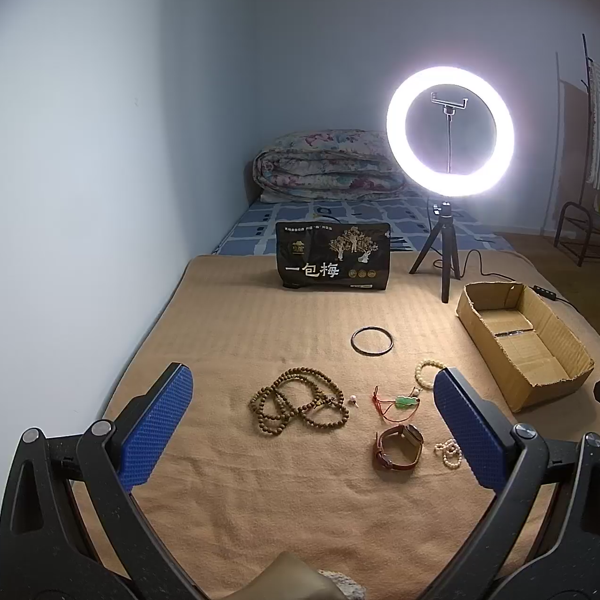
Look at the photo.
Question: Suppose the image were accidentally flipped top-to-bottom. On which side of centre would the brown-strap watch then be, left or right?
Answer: right

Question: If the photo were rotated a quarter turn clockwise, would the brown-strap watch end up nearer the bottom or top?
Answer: bottom

